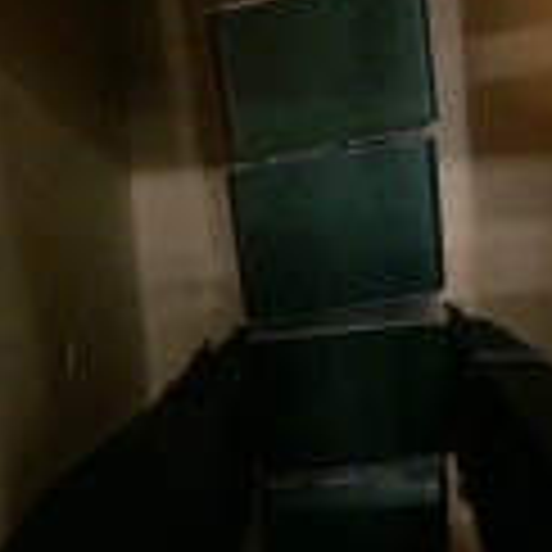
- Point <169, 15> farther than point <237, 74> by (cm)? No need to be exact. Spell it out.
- four centimetres
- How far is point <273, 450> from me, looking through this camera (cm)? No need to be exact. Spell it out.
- thirteen centimetres
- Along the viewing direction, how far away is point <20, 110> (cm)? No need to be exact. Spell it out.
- twelve centimetres
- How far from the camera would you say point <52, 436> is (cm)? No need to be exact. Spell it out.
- twelve centimetres
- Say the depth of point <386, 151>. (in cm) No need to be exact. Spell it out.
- twelve centimetres
